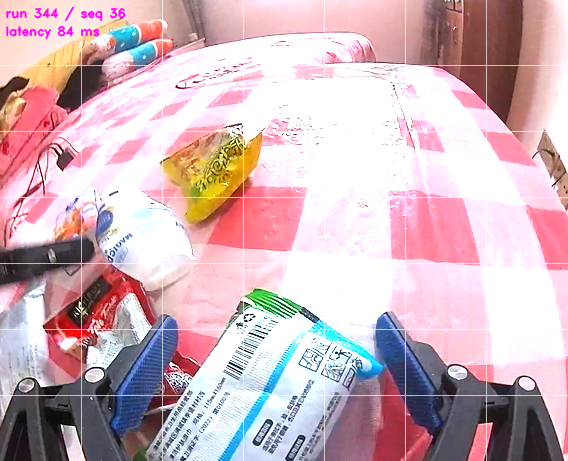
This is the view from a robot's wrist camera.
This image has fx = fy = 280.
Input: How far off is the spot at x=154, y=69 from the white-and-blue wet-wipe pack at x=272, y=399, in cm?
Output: The distance is about 201.5 cm.
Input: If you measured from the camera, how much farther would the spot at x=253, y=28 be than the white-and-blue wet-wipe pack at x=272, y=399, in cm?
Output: Roughly 208.0 cm farther from the camera.
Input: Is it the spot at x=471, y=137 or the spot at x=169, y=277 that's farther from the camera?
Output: Looks like the spot at x=471, y=137.
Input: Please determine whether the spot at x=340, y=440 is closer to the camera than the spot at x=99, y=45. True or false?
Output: true
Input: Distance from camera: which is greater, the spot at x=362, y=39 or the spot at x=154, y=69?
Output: The spot at x=154, y=69 is the farther one.
